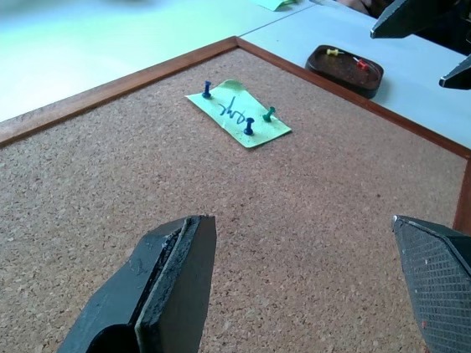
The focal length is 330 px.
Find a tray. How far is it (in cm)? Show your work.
Location: (344, 82)
Endpoints: (312, 52), (380, 84)
Size in the image = sqrt((380 - 312)**2 + (84 - 52)**2) = 75 px
Physical size ~ 9.2 cm
Depth = focal length * physical size / size in the image = 330 * 9.2 / 75 = 40.5 cm
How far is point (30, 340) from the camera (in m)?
0.131
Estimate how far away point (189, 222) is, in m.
0.087
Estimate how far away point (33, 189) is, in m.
0.179
